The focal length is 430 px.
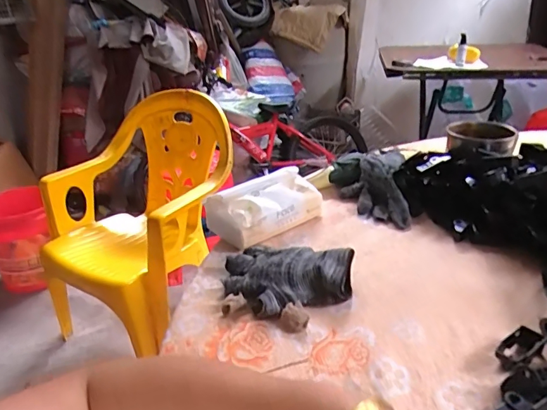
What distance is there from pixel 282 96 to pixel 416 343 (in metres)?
2.366

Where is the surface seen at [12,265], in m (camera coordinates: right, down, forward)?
(-0.963, 0.223, 1.567)

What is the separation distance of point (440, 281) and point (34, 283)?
5.190ft

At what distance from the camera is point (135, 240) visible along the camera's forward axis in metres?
1.371

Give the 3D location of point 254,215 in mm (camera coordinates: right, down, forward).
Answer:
(-25, 13, 546)

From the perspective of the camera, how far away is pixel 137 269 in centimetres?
116.7

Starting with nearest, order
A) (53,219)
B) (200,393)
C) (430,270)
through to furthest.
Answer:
(200,393) < (430,270) < (53,219)

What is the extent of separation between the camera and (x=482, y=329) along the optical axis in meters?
0.410

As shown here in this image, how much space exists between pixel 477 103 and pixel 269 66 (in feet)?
4.238

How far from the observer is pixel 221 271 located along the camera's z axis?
52.2cm

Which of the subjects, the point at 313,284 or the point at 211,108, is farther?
the point at 211,108

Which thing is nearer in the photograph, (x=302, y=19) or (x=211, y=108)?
(x=211, y=108)

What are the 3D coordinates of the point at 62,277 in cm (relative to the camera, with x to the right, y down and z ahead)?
(-59.5, 20.4, 120.5)

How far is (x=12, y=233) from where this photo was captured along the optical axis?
1.483 m

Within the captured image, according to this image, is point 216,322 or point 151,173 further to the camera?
point 151,173

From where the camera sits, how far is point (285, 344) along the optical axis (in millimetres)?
405

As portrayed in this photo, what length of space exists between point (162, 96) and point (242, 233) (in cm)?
99.2

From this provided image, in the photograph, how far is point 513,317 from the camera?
0.422m

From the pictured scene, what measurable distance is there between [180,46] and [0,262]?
130.4 cm

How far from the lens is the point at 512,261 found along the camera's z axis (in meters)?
0.498

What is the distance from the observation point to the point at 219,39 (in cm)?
274.4

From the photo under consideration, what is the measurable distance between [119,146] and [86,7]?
600 mm

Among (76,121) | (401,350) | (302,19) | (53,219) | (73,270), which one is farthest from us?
(302,19)
